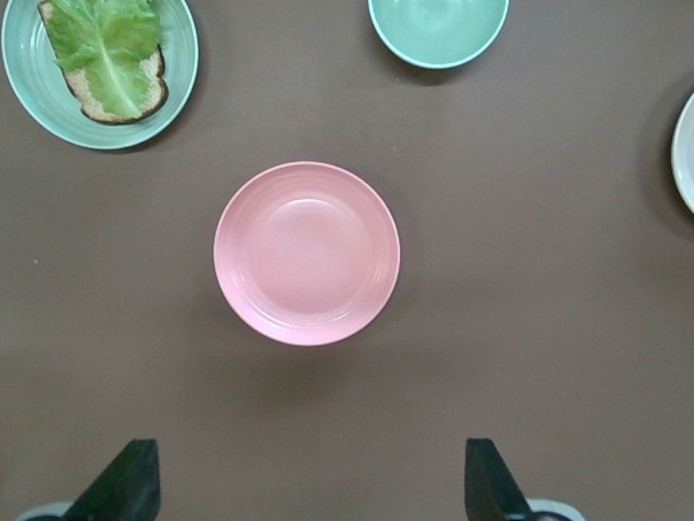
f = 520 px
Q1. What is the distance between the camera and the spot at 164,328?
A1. 23.2 inches.

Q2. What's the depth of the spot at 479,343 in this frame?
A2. 23.3 inches.

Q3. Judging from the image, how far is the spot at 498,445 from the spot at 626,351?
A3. 7.1 inches.

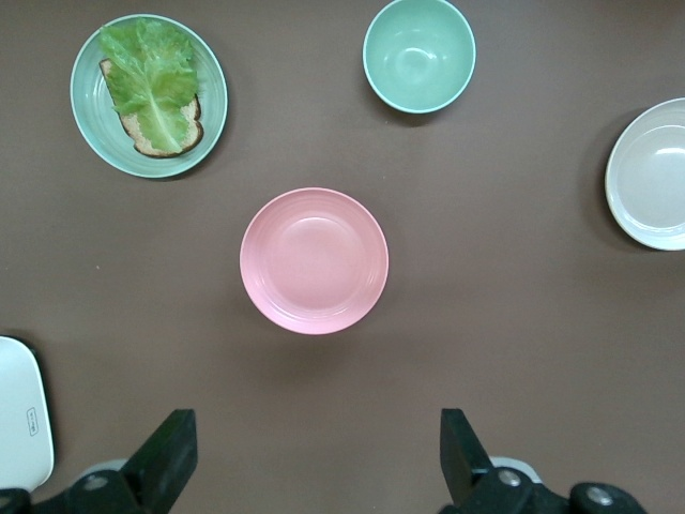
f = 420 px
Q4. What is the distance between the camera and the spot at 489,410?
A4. 23.8 inches.

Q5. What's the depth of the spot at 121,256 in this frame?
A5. 22.7 inches.

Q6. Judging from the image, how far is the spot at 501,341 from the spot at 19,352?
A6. 26.6 inches.

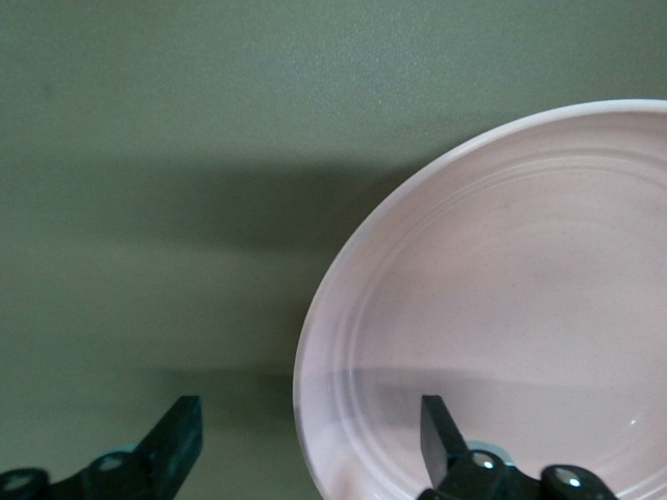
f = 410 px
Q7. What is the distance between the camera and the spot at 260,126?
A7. 5.4 inches.

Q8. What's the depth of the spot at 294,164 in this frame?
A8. 5.5 inches.

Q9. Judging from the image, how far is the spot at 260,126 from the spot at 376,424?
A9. 4.8 inches.

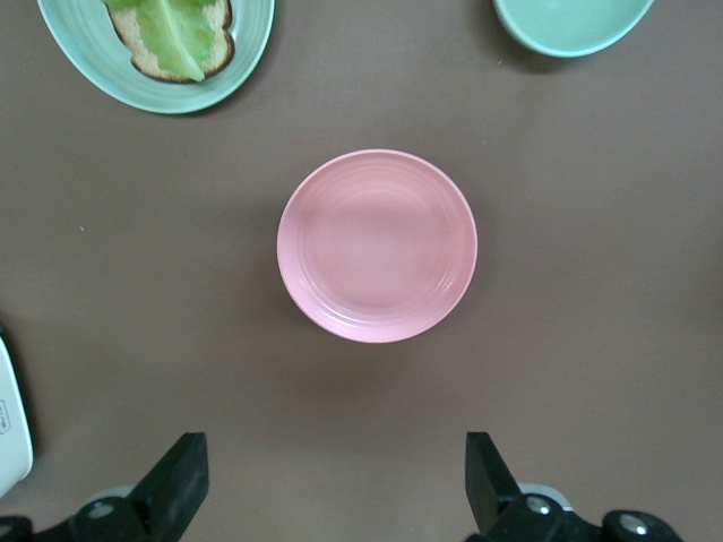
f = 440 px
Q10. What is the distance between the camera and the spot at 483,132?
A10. 16.6 inches.

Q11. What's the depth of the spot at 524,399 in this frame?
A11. 20.1 inches.

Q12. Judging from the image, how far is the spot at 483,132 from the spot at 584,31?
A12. 4.6 inches.

